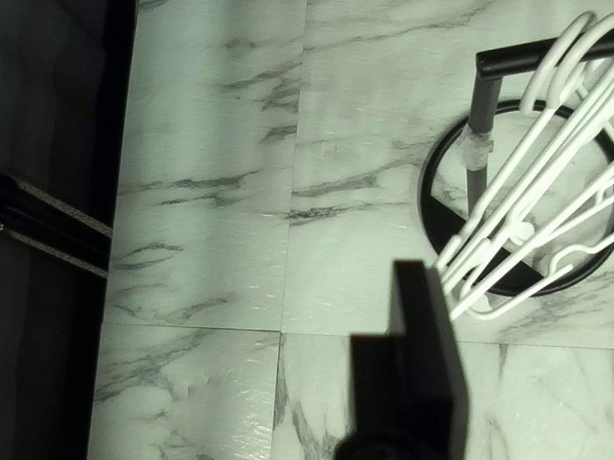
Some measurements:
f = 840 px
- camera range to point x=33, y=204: 0.825 meters
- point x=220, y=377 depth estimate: 0.698 meters
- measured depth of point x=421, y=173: 0.709 meters
